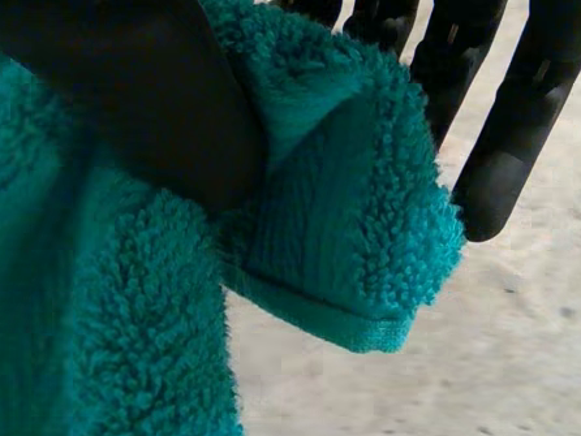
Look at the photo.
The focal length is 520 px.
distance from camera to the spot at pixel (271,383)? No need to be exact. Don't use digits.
Fifty-three centimetres
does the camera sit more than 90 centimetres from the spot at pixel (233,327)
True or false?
False
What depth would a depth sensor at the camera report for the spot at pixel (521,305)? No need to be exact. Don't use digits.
Fifty-three centimetres
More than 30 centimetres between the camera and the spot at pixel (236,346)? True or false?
True
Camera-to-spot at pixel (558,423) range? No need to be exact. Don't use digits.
Fifty centimetres
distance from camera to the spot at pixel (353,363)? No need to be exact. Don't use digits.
Fifty-three centimetres
